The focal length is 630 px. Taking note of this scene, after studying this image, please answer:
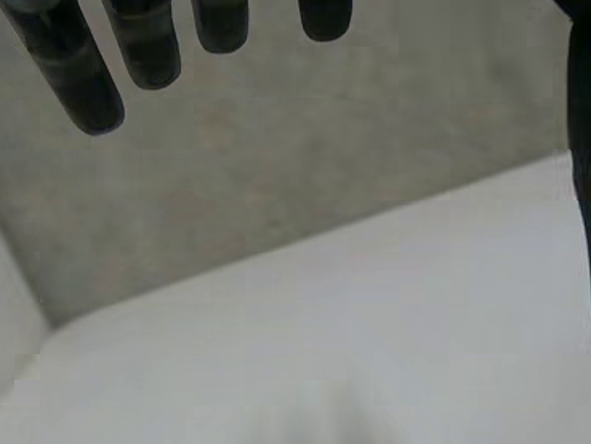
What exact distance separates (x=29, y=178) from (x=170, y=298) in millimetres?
203

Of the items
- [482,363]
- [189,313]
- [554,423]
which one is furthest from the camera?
[189,313]

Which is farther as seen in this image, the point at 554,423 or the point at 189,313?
the point at 189,313

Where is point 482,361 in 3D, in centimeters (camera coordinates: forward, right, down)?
(35.7, 11.0, 8.2)

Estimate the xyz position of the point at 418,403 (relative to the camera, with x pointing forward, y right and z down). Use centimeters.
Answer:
(33.9, 6.9, 10.1)

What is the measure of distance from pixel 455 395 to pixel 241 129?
1.489 ft

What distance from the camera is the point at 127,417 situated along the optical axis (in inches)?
17.91

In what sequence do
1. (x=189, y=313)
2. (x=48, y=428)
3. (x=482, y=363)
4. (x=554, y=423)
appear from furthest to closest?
1. (x=189, y=313)
2. (x=48, y=428)
3. (x=482, y=363)
4. (x=554, y=423)

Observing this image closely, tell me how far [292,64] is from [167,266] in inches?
10.68

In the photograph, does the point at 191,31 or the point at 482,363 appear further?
the point at 191,31

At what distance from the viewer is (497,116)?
0.720 metres

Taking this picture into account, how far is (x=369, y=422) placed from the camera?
1.114 ft

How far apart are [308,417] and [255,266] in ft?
1.148

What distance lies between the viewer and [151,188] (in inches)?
28.72

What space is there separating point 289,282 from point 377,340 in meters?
0.195

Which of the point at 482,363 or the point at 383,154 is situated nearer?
the point at 482,363

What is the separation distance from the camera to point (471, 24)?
697 millimetres

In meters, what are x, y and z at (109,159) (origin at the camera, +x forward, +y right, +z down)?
(0.721, -0.203, -0.067)

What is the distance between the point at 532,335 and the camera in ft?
1.195

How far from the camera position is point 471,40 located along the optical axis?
2.297 feet

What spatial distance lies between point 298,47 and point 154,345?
0.348 m

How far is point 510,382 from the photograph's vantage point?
12.90 inches

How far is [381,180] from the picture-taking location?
2.407 feet
